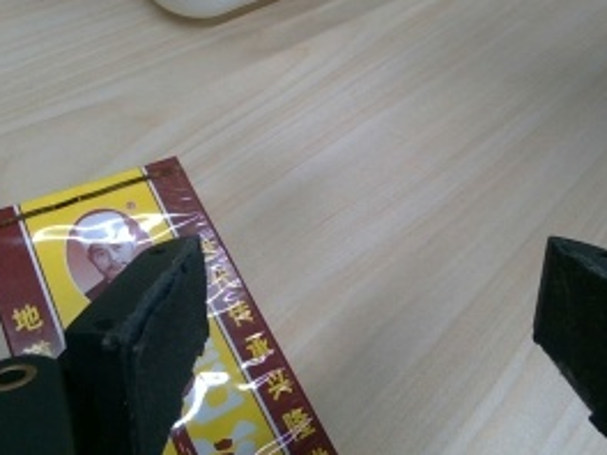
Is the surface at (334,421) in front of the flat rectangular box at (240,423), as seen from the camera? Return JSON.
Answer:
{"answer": false}
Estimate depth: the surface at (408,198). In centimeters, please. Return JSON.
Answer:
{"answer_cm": 20}
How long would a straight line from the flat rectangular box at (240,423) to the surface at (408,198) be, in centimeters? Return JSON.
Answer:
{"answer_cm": 11}
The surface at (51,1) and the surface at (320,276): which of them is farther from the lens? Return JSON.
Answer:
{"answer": "surface at (51,1)"}
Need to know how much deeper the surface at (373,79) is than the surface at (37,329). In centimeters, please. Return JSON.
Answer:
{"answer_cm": 10}
